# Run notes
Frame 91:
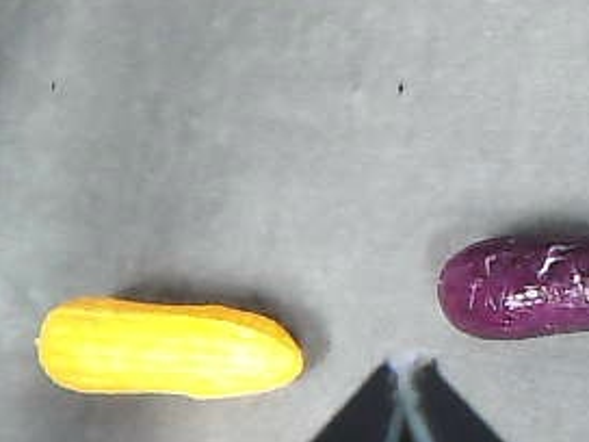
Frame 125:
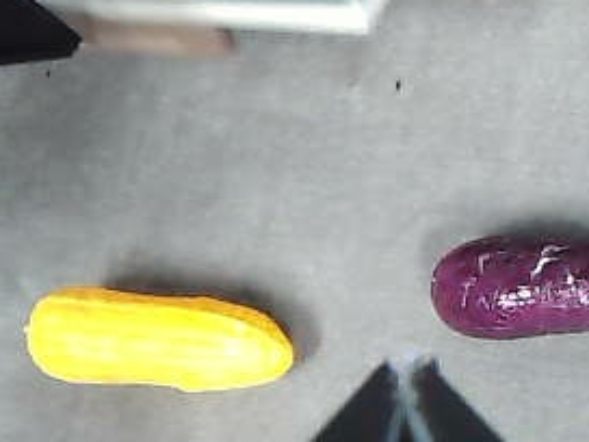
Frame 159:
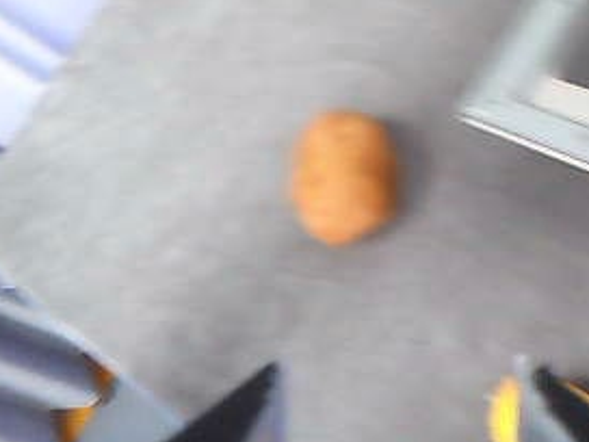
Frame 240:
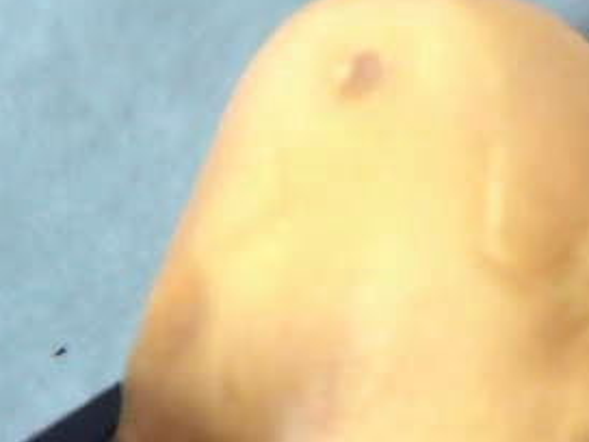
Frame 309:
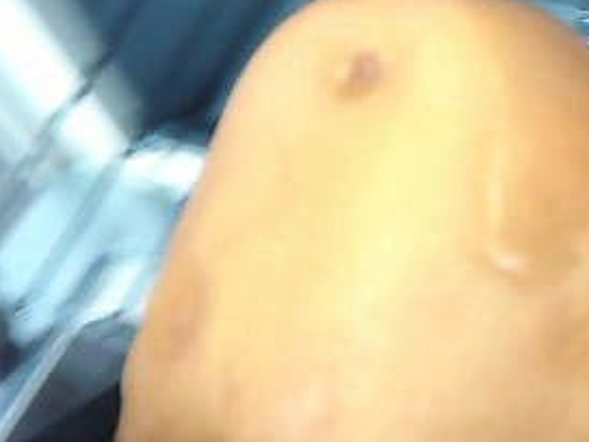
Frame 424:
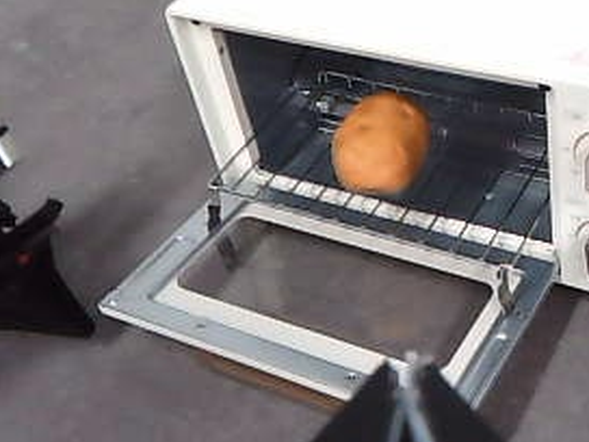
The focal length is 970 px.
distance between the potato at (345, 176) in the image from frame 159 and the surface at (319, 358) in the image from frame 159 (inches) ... 4.4
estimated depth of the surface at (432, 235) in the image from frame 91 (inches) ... 17.1
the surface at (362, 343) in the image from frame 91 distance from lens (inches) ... 17.4
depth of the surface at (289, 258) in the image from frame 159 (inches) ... 25.2
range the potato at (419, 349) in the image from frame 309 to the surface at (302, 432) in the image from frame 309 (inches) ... 0.4
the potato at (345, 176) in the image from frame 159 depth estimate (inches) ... 22.3
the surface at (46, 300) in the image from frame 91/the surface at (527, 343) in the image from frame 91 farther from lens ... surface at (46, 300) in the image from frame 91
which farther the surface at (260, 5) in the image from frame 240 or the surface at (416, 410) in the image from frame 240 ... surface at (260, 5) in the image from frame 240
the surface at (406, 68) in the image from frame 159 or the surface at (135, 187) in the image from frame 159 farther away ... surface at (135, 187) in the image from frame 159
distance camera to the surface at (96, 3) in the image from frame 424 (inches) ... 45.3
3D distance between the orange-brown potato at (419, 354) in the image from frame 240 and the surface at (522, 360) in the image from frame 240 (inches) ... 0.3
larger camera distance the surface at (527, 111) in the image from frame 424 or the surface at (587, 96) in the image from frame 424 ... surface at (527, 111) in the image from frame 424
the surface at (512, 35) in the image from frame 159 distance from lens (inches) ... 23.3
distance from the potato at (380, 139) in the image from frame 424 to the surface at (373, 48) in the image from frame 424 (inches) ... 3.2
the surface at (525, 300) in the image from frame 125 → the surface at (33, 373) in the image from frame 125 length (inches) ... 10.8
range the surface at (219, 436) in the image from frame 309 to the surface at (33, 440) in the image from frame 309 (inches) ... 1.3
